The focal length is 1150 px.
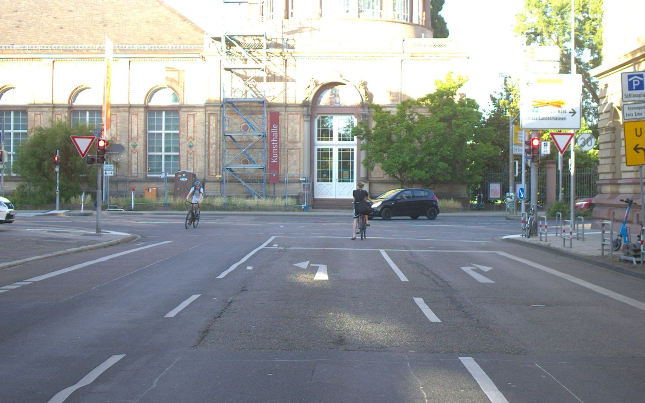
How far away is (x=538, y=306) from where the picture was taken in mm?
15582

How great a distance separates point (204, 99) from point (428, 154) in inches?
614

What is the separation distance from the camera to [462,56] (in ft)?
234

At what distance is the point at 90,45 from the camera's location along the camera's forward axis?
242 ft

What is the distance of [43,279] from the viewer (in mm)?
19785

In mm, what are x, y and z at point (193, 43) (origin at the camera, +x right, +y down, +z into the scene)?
(-8108, -9793, 73680)

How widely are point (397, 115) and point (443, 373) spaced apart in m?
58.2

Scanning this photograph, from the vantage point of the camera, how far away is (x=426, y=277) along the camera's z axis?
808 inches

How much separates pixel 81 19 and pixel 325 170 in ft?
65.6

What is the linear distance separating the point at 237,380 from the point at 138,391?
0.87 meters

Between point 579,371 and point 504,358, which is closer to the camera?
point 579,371

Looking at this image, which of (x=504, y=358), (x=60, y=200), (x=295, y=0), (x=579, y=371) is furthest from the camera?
(x=295, y=0)

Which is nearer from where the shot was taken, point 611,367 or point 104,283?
point 611,367

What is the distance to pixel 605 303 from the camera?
16.2 m

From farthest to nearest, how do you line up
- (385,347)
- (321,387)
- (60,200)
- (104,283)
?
(60,200), (104,283), (385,347), (321,387)

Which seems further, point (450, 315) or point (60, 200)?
point (60, 200)

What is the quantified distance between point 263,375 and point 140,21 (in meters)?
69.3

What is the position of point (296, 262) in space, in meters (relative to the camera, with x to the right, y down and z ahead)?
(-0.50, 1.34, 23.76)

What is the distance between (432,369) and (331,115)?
206 feet

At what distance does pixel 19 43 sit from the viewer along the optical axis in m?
74.8

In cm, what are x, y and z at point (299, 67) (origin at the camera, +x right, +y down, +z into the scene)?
(-130, -806, 7186)

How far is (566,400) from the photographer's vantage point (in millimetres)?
8511

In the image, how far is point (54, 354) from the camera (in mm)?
10846
